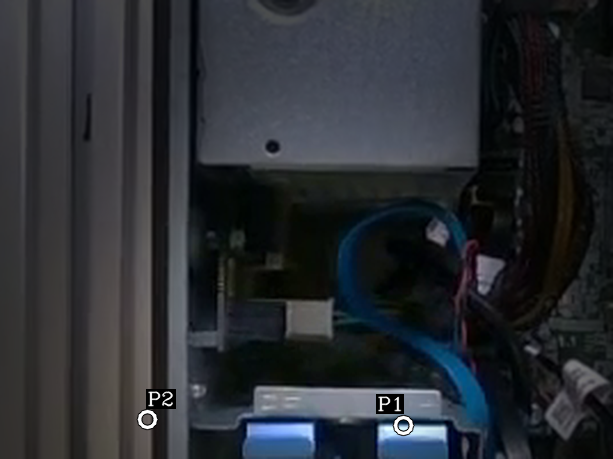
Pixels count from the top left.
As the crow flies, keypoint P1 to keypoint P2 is 18.4 cm.
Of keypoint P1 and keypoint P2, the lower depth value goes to keypoint P1.
